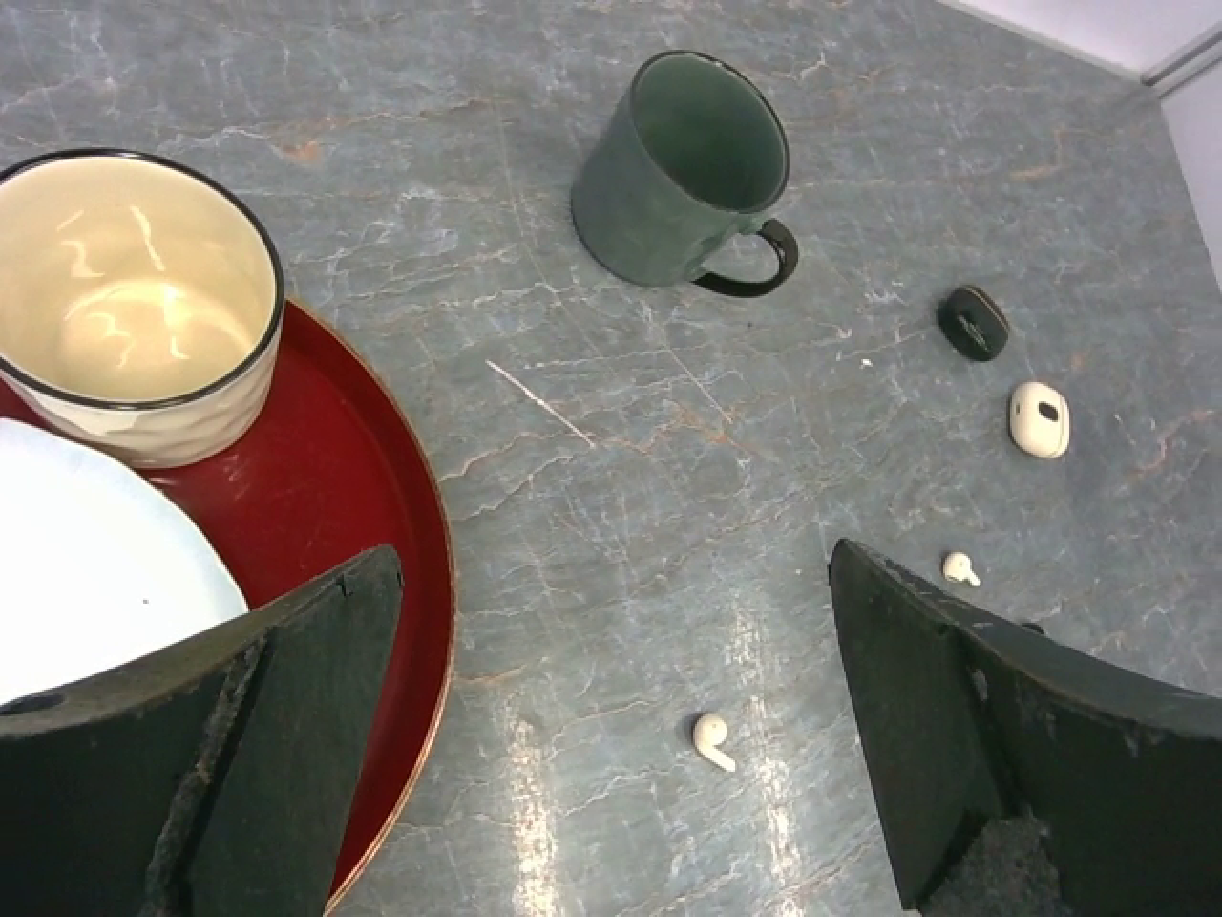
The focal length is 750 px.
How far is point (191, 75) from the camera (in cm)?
34.6
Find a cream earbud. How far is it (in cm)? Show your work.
Location: (711, 730)
Edges: (705, 714), (717, 765)
Apparent size = sqrt((717 - 705)^2 + (765 - 714)^2) = 52 px
Actual size ≈ 2.6 cm
Depth = focal length * actual size / apparent size = 750 * 2.6 / 52 = 37.5 cm
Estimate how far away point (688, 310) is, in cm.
43.7
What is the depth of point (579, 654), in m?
0.356
